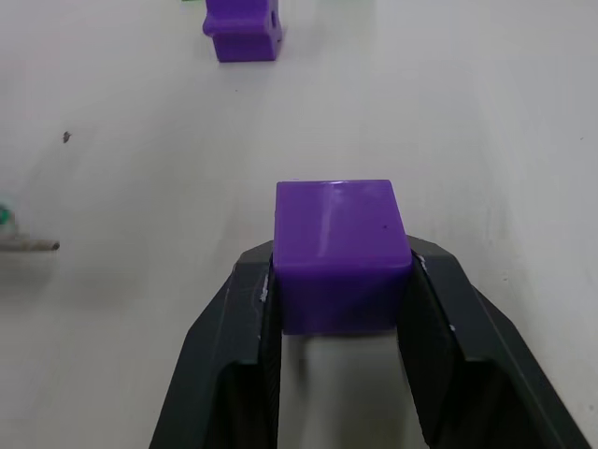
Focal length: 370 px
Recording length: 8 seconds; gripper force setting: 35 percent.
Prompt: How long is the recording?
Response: 8 seconds

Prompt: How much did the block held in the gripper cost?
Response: The photo can't show that.

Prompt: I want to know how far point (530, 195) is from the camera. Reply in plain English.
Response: The camera is separated from point (530, 195) by 11.1 centimetres.

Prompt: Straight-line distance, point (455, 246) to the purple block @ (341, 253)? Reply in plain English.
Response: The vector from point (455, 246) to the purple block @ (341, 253) has a length of 4.4 centimetres.

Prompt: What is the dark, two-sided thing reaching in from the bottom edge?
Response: It is a gripper with two black fingers.

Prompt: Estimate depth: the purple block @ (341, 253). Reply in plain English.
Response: The purple block @ (341, 253) appears at a camera distance of 7.8 centimetres.

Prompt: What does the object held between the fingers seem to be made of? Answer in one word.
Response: Plastic

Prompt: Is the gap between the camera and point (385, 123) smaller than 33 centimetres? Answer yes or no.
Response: yes

